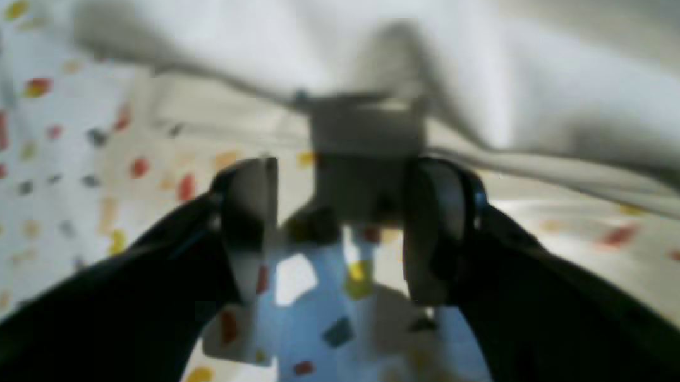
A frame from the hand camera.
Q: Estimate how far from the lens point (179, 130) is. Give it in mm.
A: 121
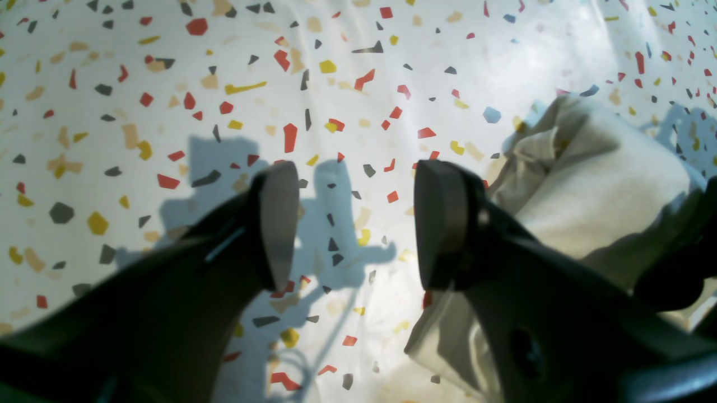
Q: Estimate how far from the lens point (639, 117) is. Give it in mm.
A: 245
